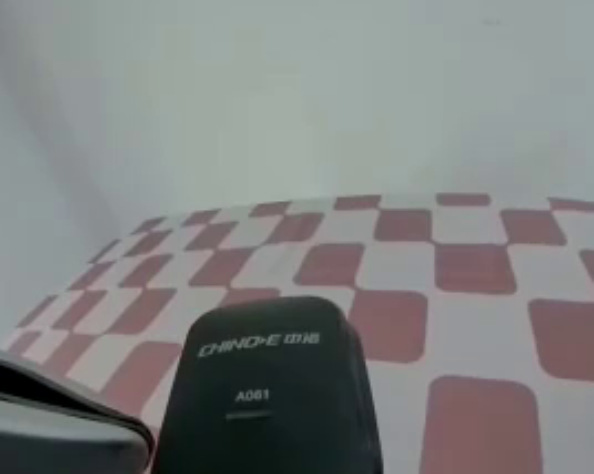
Out of the point at (484,145) and the point at (233,202), closest to the camera is the point at (484,145).
Out of the point at (120,218) and the point at (564,313), closest to the camera is the point at (564,313).
Out of the point at (572,224) and the point at (216,207), closest to the camera is the point at (572,224).
The camera is separated from the point at (309,129) by 40 inches.
